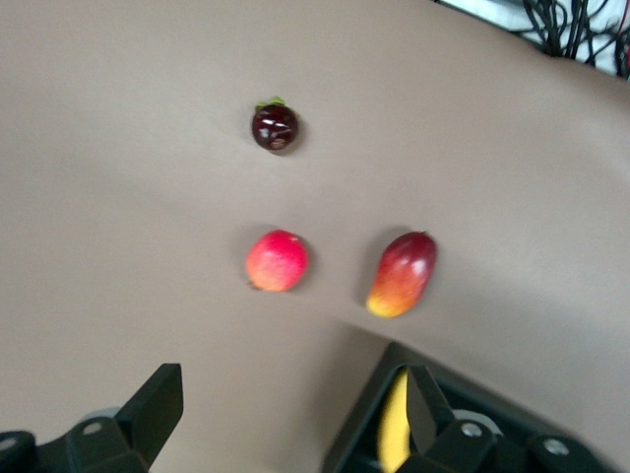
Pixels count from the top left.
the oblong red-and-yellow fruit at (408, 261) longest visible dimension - 0.112 meters
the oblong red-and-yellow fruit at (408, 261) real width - 0.064 meters
